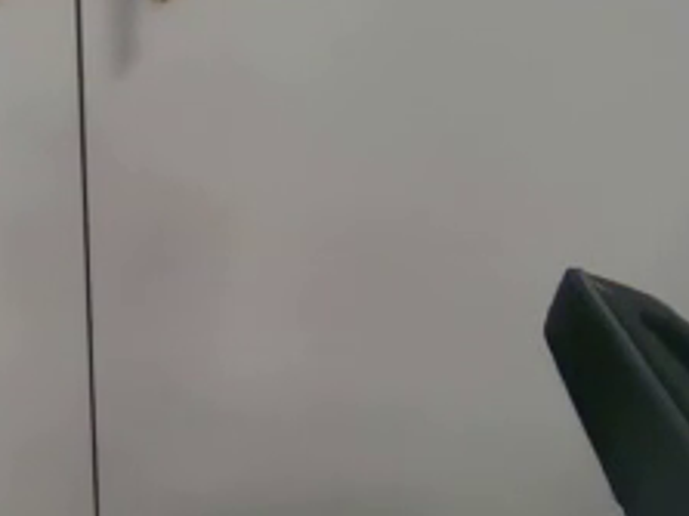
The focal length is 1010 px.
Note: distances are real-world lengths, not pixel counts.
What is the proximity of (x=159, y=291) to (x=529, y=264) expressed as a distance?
0.223m

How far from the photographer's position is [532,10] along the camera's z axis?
0.551 meters

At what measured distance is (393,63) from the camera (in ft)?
1.813

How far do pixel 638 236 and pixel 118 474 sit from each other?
371 mm

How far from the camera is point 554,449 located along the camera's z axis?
2.500ft

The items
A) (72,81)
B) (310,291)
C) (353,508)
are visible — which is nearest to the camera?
(72,81)

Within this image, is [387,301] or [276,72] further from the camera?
[387,301]

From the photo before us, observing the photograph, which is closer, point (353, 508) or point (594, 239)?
point (594, 239)

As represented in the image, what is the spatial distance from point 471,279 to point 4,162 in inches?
11.43

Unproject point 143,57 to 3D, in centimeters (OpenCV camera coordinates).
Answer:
(-10.4, -10.3, 52.1)

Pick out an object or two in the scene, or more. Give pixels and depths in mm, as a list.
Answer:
- cupboard doors [84, 162]: 552 mm

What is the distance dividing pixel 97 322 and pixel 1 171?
12.3cm

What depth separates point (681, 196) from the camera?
0.640 metres

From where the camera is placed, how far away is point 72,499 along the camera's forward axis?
710mm

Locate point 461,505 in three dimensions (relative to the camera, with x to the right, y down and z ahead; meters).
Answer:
(0.085, 0.188, 0.792)

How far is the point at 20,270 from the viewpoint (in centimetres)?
58.5

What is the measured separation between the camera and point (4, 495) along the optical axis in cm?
69.7

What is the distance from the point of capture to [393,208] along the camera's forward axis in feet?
1.998
